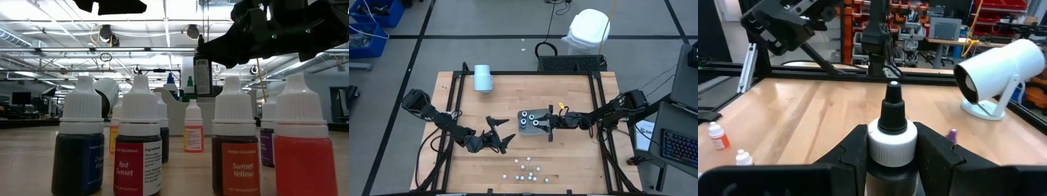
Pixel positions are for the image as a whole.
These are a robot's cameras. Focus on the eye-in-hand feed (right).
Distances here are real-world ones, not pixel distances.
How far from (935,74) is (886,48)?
0.22 meters

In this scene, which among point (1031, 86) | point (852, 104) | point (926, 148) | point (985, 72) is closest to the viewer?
point (926, 148)

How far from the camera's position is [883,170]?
8.7 centimetres

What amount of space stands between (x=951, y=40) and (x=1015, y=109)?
1.76 m

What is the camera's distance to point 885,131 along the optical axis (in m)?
0.09

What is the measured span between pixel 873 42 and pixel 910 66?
1.69m

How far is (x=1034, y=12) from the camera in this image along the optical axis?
12.337ft

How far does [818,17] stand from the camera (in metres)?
0.25

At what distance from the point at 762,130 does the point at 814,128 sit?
96 millimetres

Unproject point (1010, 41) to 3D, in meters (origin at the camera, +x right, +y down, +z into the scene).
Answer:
(1.730, -0.728, 2.228)

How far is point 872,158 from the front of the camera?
0.09 metres

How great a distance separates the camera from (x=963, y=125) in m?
0.40

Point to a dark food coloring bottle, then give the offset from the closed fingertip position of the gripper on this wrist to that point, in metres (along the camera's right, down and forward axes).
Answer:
(892, 142), offset (-0.002, 0.001, -0.028)

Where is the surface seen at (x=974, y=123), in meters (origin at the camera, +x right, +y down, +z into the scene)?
(0.233, 0.057, 0.409)

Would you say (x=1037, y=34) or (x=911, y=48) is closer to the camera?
(x=911, y=48)

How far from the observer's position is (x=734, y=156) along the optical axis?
28.2cm

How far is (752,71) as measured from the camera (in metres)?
0.50

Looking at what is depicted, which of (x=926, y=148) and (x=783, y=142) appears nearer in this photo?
(x=926, y=148)
